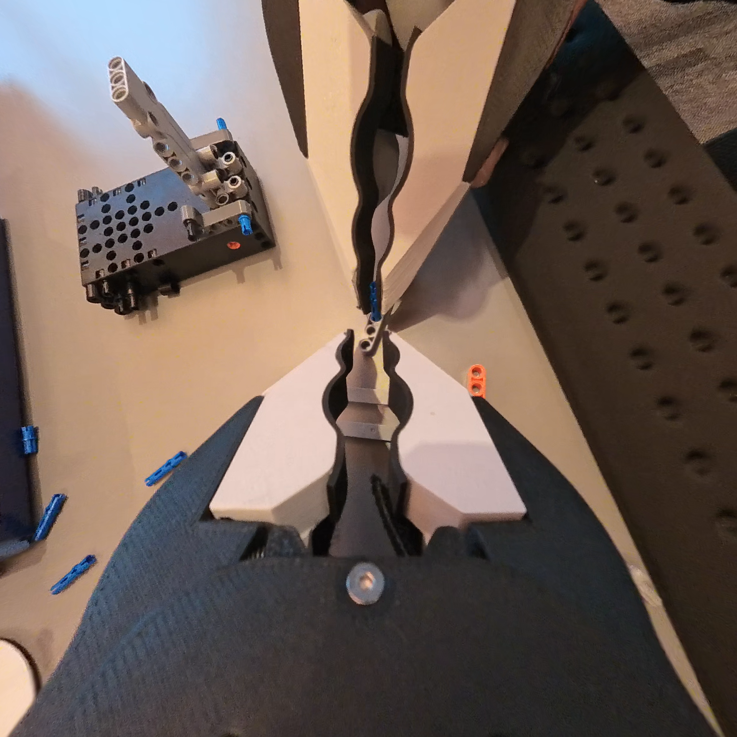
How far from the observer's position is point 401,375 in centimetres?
10.3

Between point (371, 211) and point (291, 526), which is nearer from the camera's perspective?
point (291, 526)

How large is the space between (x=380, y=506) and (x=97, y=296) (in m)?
0.19

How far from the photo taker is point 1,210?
223mm

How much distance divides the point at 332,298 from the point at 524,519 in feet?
0.47

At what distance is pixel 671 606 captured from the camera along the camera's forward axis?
0.400 feet

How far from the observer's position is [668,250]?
0.445ft

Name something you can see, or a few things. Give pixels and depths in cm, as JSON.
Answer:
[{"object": "pin", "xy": [374, 297], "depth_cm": 14.5}, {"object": "dark studded mat", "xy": [638, 319], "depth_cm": 13.2}]

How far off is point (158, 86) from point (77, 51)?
0.311 feet

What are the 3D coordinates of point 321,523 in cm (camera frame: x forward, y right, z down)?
(14.9, -2.3, 7.4)

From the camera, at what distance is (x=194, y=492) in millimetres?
67

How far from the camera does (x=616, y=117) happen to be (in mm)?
152

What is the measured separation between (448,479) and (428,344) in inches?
3.96

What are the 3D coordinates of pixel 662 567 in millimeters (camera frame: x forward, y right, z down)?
(122, 116, 78)

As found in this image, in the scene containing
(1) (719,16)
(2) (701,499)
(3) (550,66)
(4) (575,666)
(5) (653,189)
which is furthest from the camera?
(1) (719,16)

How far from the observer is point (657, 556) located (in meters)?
0.12

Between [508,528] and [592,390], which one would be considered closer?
[508,528]

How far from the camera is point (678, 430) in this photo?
0.12 m
